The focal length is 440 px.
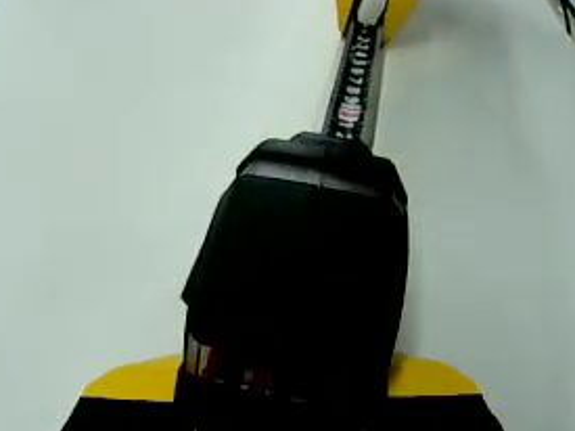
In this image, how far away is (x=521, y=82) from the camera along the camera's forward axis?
0.916 feet

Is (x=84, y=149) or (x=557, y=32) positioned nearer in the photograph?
(x=84, y=149)

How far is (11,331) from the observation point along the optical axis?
0.482 feet

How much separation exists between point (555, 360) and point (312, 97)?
0.189 meters

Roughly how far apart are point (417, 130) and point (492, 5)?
24.4 centimetres

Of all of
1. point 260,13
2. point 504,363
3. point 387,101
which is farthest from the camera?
point 260,13

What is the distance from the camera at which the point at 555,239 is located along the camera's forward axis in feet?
0.626

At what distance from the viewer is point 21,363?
140 millimetres

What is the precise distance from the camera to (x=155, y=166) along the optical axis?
207 millimetres

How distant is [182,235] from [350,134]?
96 millimetres

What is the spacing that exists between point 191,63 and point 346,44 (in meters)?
0.103

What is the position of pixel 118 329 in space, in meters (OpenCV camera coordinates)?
(-0.063, 0.044, 0.155)

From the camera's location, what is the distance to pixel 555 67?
30.0 centimetres

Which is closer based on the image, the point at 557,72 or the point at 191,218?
the point at 191,218

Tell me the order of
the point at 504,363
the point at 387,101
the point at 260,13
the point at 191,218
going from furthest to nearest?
the point at 260,13, the point at 387,101, the point at 191,218, the point at 504,363

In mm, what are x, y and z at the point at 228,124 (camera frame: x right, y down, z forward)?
(-31, -48, 229)

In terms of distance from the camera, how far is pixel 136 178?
20.2 cm

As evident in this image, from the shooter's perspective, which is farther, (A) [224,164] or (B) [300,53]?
(B) [300,53]

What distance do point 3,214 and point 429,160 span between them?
21.6 centimetres

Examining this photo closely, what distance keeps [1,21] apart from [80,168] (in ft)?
0.748

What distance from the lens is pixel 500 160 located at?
0.224 metres

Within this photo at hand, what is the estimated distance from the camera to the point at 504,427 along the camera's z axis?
0.136m

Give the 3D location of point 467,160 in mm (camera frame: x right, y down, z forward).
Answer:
(97, -28, 223)
